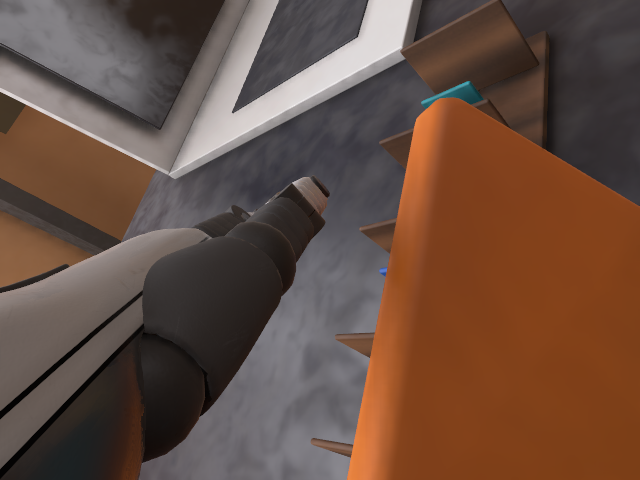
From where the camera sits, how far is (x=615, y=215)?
0.626ft

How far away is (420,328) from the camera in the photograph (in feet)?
0.435

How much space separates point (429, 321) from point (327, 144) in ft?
1.229

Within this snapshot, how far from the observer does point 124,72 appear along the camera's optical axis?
0.746 meters

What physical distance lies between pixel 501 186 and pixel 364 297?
0.622 feet

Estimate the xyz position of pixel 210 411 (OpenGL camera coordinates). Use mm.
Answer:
(-93, -145, -406)

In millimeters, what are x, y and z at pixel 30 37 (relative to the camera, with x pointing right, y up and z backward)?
(-414, 290, -686)

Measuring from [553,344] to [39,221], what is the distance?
79.31 inches

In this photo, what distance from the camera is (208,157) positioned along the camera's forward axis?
0.696m

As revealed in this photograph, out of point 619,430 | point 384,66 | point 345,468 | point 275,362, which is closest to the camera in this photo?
point 619,430

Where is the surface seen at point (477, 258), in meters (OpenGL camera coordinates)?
(0.049, -0.006, -0.151)

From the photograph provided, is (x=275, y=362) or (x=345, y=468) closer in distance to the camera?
(x=345, y=468)

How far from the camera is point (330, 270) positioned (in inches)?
15.19

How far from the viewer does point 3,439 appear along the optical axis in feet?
0.176

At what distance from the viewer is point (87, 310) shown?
75 millimetres

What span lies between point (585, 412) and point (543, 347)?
0.024 meters

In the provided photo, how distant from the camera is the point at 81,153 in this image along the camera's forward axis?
2083mm

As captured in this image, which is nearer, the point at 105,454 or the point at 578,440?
the point at 105,454

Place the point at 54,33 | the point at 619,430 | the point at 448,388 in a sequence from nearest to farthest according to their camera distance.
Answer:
the point at 448,388 → the point at 619,430 → the point at 54,33

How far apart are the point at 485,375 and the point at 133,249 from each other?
0.101 metres

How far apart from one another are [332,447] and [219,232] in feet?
0.395

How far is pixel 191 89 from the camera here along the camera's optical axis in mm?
824

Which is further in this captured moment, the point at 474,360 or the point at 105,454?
the point at 474,360
